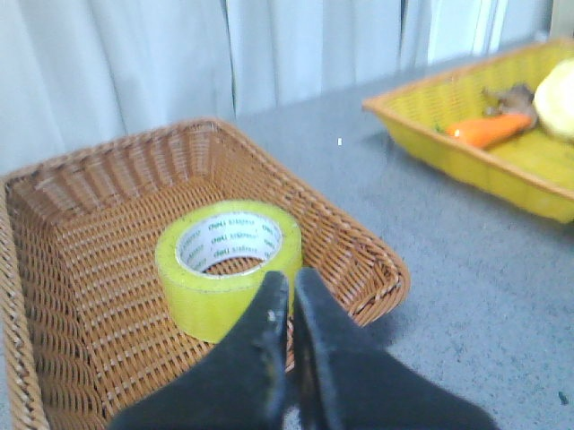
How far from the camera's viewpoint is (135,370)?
301mm

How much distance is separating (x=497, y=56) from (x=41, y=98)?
0.614 metres

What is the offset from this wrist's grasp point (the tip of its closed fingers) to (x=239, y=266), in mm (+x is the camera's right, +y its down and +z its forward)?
(-41, 27, 266)

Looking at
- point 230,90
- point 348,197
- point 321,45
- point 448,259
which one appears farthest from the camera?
point 321,45

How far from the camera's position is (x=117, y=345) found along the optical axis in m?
0.320

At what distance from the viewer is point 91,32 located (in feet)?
1.763

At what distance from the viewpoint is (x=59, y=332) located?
0.304 metres

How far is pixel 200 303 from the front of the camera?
0.957ft

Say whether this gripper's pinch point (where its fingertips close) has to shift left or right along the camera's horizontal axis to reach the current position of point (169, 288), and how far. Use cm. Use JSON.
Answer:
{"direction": "left", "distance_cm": 8.0}

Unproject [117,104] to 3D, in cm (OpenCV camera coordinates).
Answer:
(-22.7, -12.4, 59.6)

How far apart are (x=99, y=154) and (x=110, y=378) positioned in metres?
0.245

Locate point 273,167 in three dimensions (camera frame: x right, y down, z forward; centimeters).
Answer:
(-1.3, -2.8, 41.7)

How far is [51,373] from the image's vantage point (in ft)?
0.863

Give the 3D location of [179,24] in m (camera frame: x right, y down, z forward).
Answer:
(-0.135, -0.217, 0.559)

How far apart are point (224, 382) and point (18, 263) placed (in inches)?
12.90

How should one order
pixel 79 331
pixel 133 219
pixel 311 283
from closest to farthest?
pixel 311 283
pixel 79 331
pixel 133 219

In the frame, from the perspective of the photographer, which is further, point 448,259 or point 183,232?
point 448,259

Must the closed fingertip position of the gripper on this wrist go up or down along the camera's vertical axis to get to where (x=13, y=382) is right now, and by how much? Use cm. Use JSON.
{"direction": "down", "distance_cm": 6.5}

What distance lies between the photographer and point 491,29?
2.926 feet

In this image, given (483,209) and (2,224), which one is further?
(483,209)

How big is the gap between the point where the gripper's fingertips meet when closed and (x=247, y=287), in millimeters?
176

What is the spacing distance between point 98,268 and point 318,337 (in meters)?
0.358

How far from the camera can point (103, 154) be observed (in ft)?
1.520

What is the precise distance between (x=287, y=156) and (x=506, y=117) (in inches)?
10.97

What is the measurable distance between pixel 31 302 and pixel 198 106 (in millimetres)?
392

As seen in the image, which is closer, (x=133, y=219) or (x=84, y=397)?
(x=84, y=397)

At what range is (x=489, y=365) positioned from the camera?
30.8 cm
